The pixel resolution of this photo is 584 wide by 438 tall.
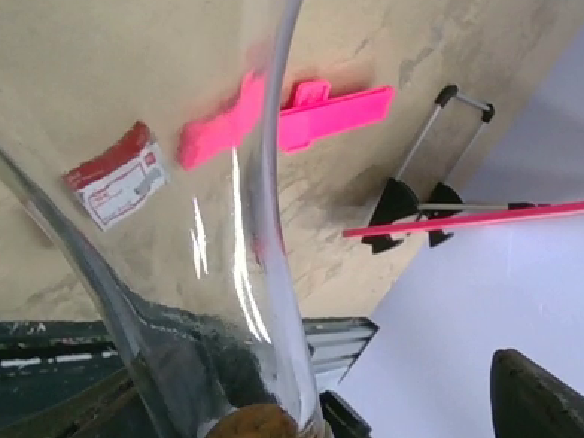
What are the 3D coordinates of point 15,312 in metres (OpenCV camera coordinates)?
(-0.141, 0.049, 0.346)

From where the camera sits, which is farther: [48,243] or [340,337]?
[340,337]

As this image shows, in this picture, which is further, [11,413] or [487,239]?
[487,239]

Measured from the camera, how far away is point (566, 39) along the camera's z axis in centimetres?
76.9

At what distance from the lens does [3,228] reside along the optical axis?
30.7cm

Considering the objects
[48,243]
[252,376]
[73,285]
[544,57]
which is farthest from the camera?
[544,57]

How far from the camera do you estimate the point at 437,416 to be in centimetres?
83.7

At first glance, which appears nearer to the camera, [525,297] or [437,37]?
[437,37]

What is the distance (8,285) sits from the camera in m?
0.331

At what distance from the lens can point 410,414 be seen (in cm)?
85.3

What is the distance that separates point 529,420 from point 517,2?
560 millimetres

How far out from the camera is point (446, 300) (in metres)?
0.850

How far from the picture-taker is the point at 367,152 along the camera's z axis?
21.35 inches

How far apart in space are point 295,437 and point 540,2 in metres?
0.621

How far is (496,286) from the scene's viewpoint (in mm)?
822

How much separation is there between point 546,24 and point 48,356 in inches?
23.10

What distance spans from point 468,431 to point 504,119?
40.8 cm

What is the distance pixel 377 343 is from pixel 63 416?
32.07 inches

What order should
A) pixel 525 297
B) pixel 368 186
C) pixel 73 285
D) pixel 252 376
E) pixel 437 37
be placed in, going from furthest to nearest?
pixel 525 297 > pixel 368 186 > pixel 437 37 > pixel 73 285 > pixel 252 376

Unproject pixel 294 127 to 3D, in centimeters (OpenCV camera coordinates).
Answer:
(0.3, -5.7, 40.5)

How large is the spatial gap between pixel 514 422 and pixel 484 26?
511 millimetres

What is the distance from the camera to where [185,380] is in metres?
0.114

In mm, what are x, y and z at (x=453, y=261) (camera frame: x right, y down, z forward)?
(221, 58, 852)
